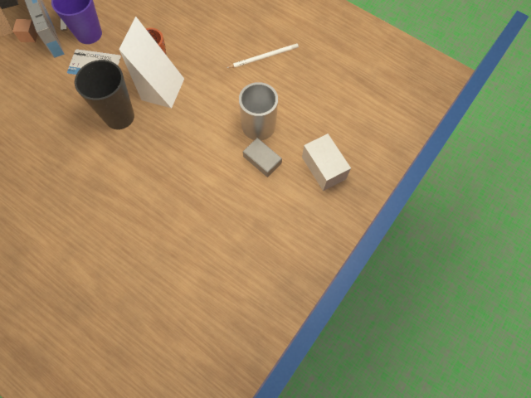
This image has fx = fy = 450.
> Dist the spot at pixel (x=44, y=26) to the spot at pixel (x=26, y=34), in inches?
3.2
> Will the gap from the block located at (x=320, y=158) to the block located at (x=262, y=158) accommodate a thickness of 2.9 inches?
No.
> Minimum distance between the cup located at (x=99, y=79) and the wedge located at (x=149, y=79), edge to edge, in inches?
0.5
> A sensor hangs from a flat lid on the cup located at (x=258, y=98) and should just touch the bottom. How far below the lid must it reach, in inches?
3.0
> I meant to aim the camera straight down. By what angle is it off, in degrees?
21
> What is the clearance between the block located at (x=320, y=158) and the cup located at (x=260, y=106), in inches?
2.5
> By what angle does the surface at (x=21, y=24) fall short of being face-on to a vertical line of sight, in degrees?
0
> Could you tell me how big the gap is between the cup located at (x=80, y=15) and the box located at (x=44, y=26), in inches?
0.9
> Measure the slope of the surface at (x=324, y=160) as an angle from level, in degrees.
0
